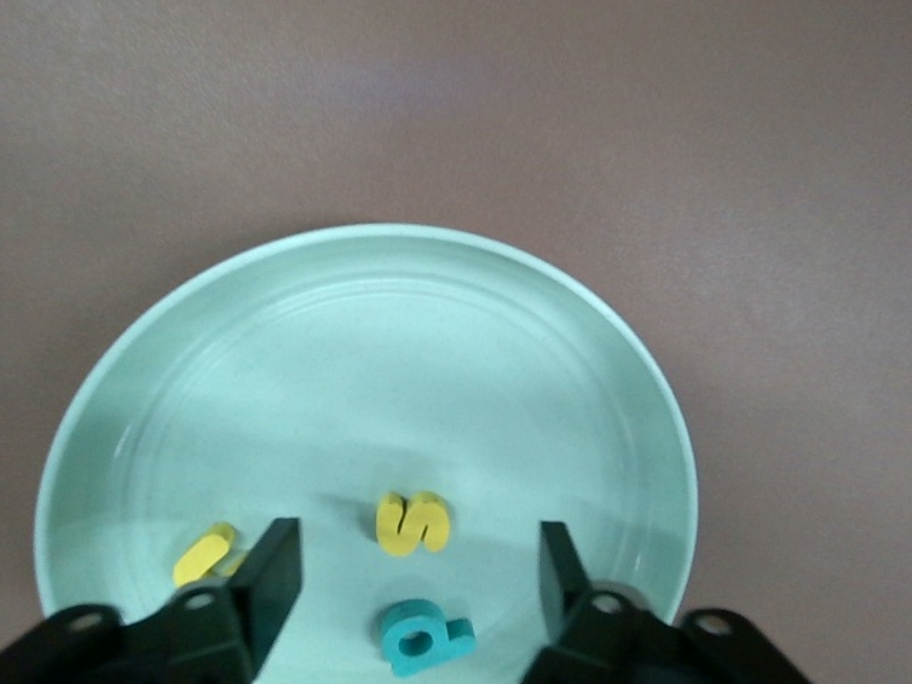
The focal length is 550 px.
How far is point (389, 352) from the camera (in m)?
0.18
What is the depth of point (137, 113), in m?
0.16
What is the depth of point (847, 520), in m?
0.22
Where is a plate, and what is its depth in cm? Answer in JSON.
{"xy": [339, 366], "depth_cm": 17.7}
